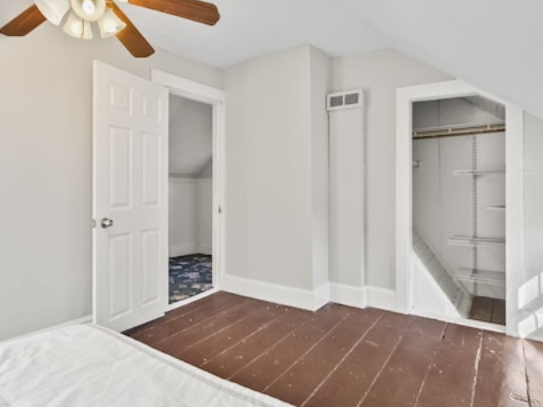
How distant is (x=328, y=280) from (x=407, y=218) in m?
0.97

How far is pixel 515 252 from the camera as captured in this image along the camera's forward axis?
110 inches

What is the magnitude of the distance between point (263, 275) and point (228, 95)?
196 centimetres

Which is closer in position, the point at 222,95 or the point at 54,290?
the point at 54,290

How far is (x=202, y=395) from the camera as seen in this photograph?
3.41 ft

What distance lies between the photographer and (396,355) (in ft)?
8.07

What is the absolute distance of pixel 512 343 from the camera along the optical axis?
8.78ft

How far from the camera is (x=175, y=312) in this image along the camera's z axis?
3.20 meters

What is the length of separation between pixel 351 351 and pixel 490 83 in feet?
6.39

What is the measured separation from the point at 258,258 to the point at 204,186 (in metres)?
2.68

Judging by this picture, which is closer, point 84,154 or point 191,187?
point 84,154

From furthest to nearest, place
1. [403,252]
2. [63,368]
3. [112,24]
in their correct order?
[403,252]
[112,24]
[63,368]

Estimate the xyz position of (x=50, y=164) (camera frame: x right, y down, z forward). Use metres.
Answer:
(-1.61, -0.28, 2.44)

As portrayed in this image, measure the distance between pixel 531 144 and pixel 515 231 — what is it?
66cm

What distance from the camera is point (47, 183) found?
2422 millimetres

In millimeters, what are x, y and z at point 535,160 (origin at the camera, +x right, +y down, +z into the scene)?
(1946, -321, 2715)

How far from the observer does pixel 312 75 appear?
329cm

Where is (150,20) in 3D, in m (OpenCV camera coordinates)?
(-0.96, -1.44, 2.67)

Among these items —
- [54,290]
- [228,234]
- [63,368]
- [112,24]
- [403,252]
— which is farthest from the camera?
[228,234]

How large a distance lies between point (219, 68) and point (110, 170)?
179 cm

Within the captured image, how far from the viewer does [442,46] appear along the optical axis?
190cm

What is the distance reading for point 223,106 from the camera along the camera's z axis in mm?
3800

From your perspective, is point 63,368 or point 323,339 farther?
point 323,339
